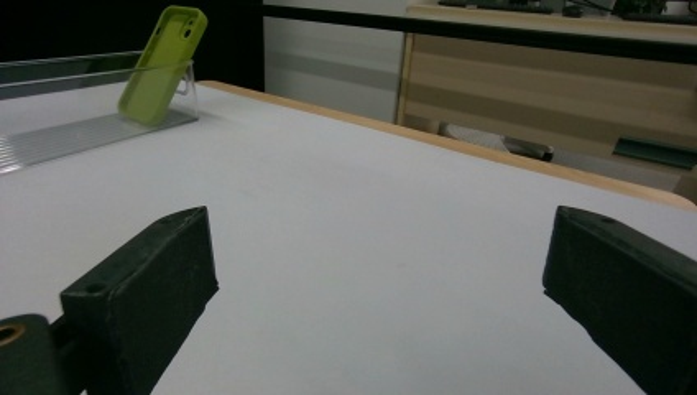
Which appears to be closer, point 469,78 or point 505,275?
point 505,275

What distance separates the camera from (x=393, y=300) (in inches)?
8.28

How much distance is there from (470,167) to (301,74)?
1.493 meters

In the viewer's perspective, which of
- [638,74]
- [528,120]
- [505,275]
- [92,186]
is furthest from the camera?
[528,120]

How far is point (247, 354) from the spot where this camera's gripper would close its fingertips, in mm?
111

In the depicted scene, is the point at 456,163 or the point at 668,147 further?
the point at 668,147

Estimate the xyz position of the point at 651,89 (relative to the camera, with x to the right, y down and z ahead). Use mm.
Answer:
(922, -326, 1076)

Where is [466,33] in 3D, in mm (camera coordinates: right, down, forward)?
(335, -463, 1008)

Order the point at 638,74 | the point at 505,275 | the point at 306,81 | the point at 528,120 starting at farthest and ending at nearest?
1. the point at 306,81
2. the point at 528,120
3. the point at 638,74
4. the point at 505,275

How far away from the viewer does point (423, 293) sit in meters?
0.216

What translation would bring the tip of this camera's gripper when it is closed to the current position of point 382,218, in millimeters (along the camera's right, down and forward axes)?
(19, 10, 173)

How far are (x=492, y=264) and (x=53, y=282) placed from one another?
27.4cm

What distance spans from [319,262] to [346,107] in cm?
149.9

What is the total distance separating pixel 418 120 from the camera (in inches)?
67.50

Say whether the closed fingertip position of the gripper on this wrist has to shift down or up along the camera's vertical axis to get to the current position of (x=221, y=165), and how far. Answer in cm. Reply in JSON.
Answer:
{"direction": "up", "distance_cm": 3.8}

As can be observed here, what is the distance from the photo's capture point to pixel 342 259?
0.789ft

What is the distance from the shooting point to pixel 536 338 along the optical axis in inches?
7.46

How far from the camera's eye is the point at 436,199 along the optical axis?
0.313 meters

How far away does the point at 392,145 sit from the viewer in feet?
1.375

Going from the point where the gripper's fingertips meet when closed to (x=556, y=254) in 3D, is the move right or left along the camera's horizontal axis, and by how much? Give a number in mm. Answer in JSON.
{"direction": "right", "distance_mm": 44}

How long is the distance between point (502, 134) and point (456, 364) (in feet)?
4.483

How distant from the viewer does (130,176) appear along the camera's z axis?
0.326m

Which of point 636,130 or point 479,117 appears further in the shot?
point 479,117

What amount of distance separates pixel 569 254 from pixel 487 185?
26.9cm

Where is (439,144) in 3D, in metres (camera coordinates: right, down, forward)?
(0.124, -0.072, 0.485)

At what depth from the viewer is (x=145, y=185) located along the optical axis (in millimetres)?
313

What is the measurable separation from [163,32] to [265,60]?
56.64 inches
